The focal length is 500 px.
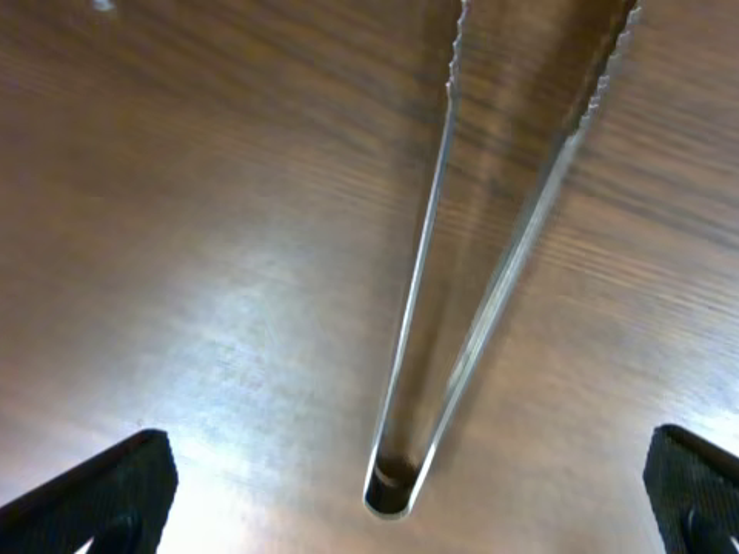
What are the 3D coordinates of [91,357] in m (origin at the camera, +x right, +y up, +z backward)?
(-0.135, -0.040, -0.257)

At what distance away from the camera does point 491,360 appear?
0.602 feet

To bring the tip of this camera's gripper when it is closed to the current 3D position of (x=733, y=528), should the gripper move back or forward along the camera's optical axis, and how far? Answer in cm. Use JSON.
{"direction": "back", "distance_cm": 2.8}

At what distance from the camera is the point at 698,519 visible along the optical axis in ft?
0.249

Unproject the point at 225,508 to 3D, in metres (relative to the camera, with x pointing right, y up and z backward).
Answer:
(-0.080, -0.131, -0.288)

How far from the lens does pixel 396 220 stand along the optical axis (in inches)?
6.63

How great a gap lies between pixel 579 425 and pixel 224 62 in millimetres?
179

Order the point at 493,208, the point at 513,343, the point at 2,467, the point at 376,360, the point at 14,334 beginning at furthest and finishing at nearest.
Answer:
the point at 2,467 → the point at 14,334 → the point at 376,360 → the point at 513,343 → the point at 493,208

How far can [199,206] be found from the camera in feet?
0.627

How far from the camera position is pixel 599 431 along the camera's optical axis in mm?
184

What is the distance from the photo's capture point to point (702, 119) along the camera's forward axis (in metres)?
0.126

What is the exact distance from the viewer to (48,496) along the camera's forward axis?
7.1cm

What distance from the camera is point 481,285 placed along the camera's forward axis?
17.0 centimetres

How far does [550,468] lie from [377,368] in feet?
0.272

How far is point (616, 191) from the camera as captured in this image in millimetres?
141

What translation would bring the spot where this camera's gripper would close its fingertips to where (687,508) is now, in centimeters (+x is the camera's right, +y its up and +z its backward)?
(4.5, -0.5, 1.7)

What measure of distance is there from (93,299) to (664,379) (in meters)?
0.238

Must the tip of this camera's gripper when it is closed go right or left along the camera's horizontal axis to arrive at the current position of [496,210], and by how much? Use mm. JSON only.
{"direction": "right", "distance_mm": 33}

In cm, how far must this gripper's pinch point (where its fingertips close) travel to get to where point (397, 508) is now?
15.5

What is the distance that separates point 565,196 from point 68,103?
17.6 cm

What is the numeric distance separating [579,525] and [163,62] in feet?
0.797

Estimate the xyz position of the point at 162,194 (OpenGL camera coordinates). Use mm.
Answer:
(-77, 31, -194)

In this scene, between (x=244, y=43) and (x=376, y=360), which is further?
(x=376, y=360)

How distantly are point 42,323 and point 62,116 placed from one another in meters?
0.113

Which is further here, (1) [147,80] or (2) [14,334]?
(2) [14,334]

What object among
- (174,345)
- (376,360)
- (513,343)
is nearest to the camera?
(513,343)

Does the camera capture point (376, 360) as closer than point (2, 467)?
Yes
